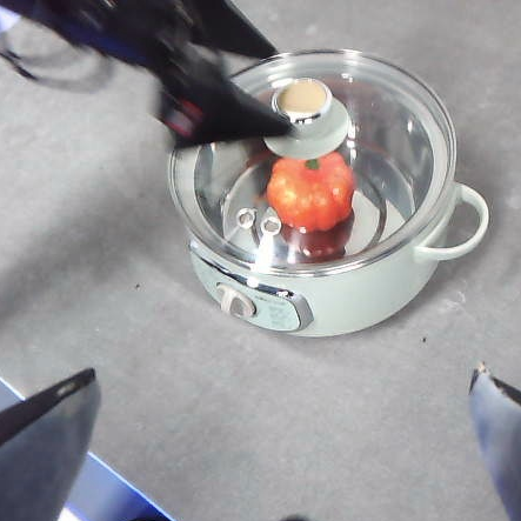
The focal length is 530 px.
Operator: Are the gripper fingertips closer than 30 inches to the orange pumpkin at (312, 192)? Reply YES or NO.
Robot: YES
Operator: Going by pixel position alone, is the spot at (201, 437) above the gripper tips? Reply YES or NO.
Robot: NO
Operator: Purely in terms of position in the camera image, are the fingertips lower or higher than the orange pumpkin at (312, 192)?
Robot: lower
